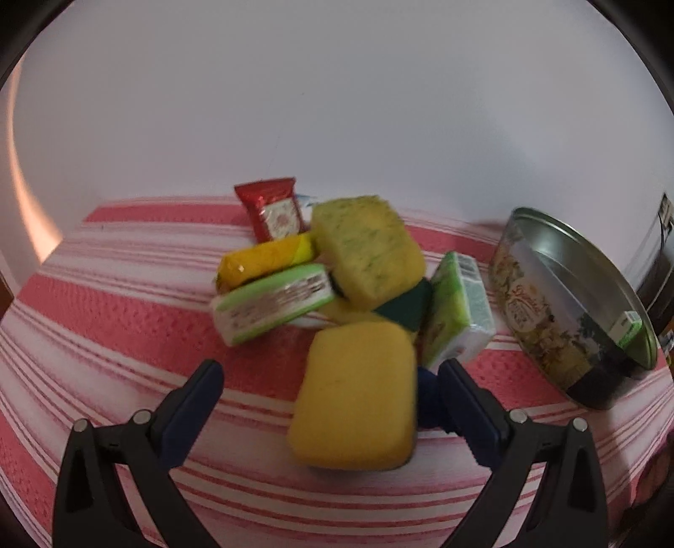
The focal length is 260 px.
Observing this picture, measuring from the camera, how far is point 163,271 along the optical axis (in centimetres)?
20.1

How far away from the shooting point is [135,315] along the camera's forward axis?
16.2 centimetres

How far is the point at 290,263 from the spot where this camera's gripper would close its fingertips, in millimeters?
58

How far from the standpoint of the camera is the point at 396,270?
0.136m

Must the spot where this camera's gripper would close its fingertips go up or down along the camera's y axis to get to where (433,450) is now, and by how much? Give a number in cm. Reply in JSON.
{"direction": "down", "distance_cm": 6.1}

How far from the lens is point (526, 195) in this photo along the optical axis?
0.958 ft

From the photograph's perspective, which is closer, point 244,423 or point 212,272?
point 244,423

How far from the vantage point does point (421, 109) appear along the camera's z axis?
0.236 metres

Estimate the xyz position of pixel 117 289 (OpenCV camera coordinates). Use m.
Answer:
(-0.198, 0.004, 0.177)

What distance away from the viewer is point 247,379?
14.3 cm

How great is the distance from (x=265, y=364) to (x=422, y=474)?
0.116 meters

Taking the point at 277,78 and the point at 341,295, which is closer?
the point at 341,295

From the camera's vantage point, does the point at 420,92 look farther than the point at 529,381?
Yes

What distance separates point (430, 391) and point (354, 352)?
42 millimetres

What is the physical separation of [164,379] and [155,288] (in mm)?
91

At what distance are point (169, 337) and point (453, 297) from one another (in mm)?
188

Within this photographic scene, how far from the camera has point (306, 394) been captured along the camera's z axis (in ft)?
0.342

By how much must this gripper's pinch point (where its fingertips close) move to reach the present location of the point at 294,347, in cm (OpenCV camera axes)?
(-2.4, 0.6, 3.3)

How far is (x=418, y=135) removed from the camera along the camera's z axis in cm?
26.0

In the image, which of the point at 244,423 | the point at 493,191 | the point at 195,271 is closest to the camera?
the point at 244,423

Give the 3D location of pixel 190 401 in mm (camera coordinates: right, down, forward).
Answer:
(-49, 40, 73)

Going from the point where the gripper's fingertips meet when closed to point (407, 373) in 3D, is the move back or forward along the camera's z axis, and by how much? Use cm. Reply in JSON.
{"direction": "back", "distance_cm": 2.6}

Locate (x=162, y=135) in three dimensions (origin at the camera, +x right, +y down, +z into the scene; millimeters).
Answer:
(-235, -208, 254)

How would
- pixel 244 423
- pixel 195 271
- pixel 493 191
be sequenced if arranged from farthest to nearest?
1. pixel 493 191
2. pixel 195 271
3. pixel 244 423

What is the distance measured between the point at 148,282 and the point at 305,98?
25.5 centimetres

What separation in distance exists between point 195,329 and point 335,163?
24.8 cm

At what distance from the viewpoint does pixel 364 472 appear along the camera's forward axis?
0.358 feet
